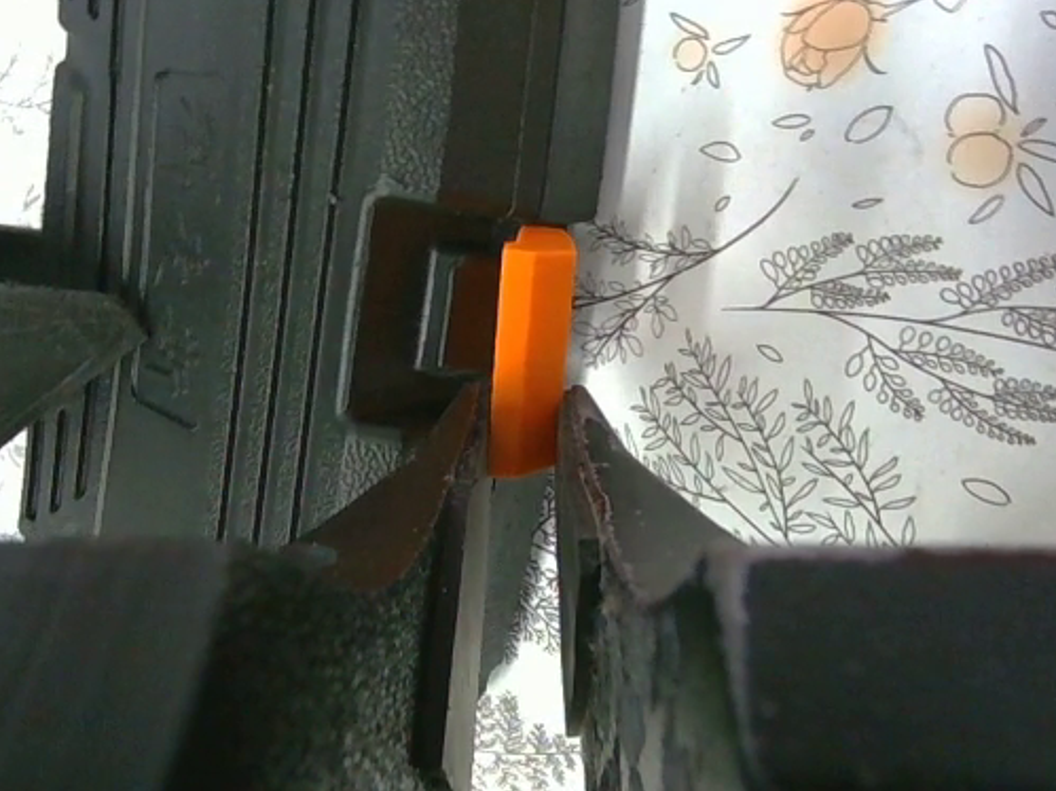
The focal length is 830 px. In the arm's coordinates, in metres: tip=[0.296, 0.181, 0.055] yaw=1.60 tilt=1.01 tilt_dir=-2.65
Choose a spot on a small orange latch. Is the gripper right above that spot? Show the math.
Small orange latch: pixel (528, 345)
Where the gripper would land: (655, 380)
Offset right in the image ≈ 0.008 m, after correcting for the viewing angle (in raw pixels, the point is left of the landing spot)
Offset up in the image ≈ 0.011 m
Image right, in the arm's axes = (cos(yaw), sin(yaw)) = (cos(1.60), sin(1.60)) = (-0.029, 1.000)
Image up, in the arm's axes = (-sin(yaw), cos(yaw)) = (-1.000, -0.029)
Move = offset right × image right + offset up × image up = 0.008 × (-0.029, 1.000) + 0.011 × (-1.000, -0.029) = (-0.011, 0.008) m
New position = tip + move = (0.296, 0.181) + (-0.011, 0.008) = (0.285, 0.189) m
Distance to move = √((-0.011)² + 0.008²) = 0.014 m
Lined up (within 0.02 m)? 0.014 < 0.02, so yes
